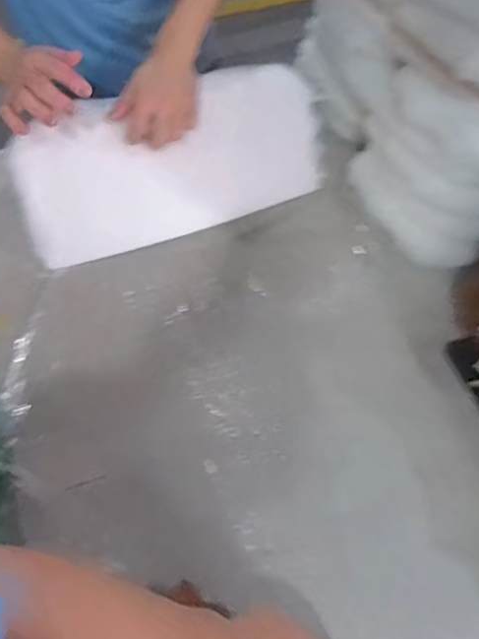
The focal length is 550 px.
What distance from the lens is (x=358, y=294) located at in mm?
823

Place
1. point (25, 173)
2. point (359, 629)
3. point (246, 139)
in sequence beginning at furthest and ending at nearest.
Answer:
point (246, 139) > point (25, 173) > point (359, 629)

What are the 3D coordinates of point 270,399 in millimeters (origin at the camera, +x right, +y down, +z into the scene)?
(38, 97, 743)

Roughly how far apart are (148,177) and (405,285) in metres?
0.41

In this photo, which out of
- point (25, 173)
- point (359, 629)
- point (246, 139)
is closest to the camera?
point (359, 629)

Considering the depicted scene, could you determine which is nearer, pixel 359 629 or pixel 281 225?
pixel 359 629

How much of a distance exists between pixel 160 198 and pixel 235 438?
355 mm

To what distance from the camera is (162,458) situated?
2.266ft

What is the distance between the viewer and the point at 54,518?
0.66 m

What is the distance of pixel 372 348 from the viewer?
79.4cm

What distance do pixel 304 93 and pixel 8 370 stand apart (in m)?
0.59

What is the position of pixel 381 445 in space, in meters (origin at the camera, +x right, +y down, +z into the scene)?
(0.172, 0.149, 0.731)

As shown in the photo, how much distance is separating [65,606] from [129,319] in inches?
16.18

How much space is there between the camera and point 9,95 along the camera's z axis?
622mm

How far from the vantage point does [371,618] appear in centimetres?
65.4

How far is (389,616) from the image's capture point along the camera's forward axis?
2.150ft

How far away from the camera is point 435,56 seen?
0.64m

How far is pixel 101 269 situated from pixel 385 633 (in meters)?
0.54

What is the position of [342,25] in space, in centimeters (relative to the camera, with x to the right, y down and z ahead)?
(16.4, -46.4, 81.9)

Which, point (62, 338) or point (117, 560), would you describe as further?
point (62, 338)

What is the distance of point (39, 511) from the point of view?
2.182 feet

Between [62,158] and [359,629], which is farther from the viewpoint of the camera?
[62,158]

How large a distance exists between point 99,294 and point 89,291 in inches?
0.63
